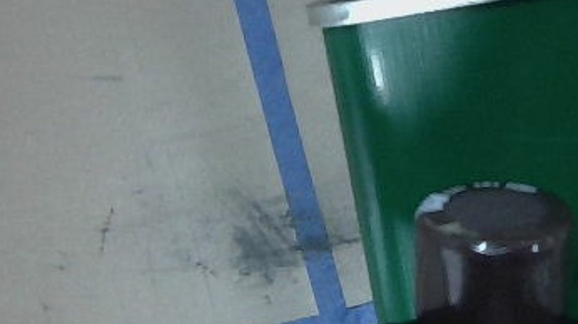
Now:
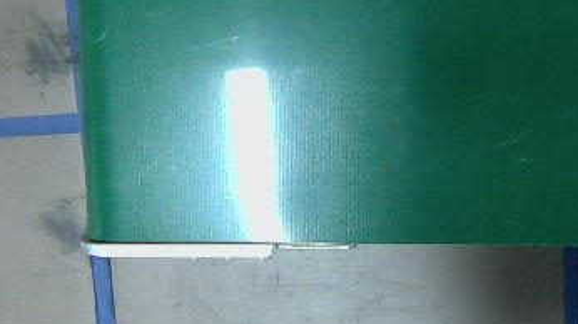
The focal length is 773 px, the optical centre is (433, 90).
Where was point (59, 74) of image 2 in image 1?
[286, 268]
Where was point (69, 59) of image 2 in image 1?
[297, 245]
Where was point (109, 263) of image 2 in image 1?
out of view
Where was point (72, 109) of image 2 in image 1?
[311, 311]
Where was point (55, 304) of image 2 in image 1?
out of view
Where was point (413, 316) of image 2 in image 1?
out of view
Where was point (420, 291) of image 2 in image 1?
out of view
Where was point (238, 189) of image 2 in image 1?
out of view
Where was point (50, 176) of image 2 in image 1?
out of view
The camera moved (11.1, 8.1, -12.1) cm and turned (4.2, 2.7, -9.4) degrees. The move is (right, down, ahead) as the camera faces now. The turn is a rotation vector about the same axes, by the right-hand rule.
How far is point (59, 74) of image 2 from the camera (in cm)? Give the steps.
Match in image 1: (286, 268)
Lens distortion: small
Corrected for the turn = (286, 268) rotated by (-4.2, -2.7, 9.4) degrees = (212, 300)
Disparity in y = 300 - 74 = 226 px
Pixels from centre = 300 - 90 = 210 px
Depth = (focal length × move down - pixels from centre × move ahead) / disparity = (773 × 8.1 - 210 × (-12.1)) / 226 = (6261.3 - (-2541)) / 226 = 8802.3 / 226 = 38.9 cm
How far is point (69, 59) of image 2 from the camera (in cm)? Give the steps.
Match in image 1: (297, 245)
Lens distortion: small
Corrected for the turn = (297, 245) rotated by (-4.2, -2.7, 9.4) degrees = (228, 278)
Disparity in y = 278 - 59 = 219 px
Pixels from centre = 278 - 90 = 188 px
Depth = (focal length × move down - pixels from centre × move ahead) / disparity = (773 × 8.1 - 188 × (-12.1)) / 219 = (6261.3 - (-2274.8)) / 219 = 8536.1 / 219 = 39.0 cm
